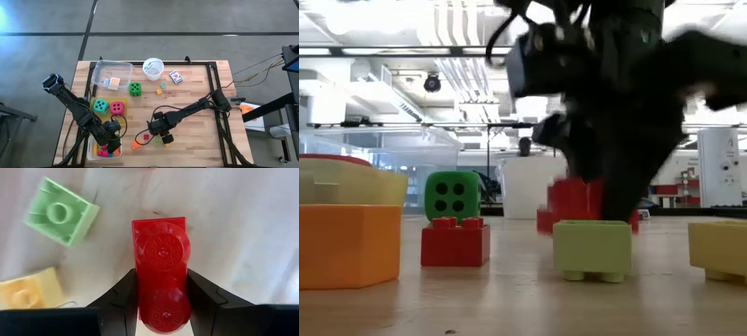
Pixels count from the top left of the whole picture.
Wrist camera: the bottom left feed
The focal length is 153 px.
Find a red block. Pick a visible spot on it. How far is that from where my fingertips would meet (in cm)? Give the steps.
Where the fingertips would meet: pixel (163, 277), depth ≈ 10.9 cm
Red block: pixel (160, 273), depth ≈ 7.4 cm
Forward = object depth - fingertip depth = 7.4 - 10.9 = -3.5 cm
Right of the fingertips ≈ -0.5 cm
Down from the fingertips ≈ -0.8 cm
Distance = sqrt(forward^2 + right^2 + down^2) = sqrt((-3.5)^2 + (-0.5)^2 + (-0.8)^2) = 3.6 cm
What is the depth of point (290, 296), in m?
0.128
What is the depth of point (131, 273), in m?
0.096
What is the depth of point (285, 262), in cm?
12.3
